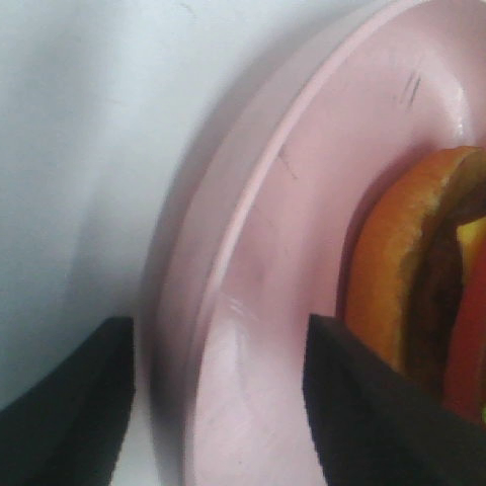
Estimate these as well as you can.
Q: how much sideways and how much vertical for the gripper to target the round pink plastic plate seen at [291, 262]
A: right 2.3 centimetres; up 0.5 centimetres
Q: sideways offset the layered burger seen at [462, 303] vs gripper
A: right 6.9 centimetres
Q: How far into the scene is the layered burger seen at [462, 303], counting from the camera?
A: approximately 14.4 centimetres
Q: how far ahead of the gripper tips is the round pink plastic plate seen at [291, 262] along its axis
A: approximately 4.0 centimetres
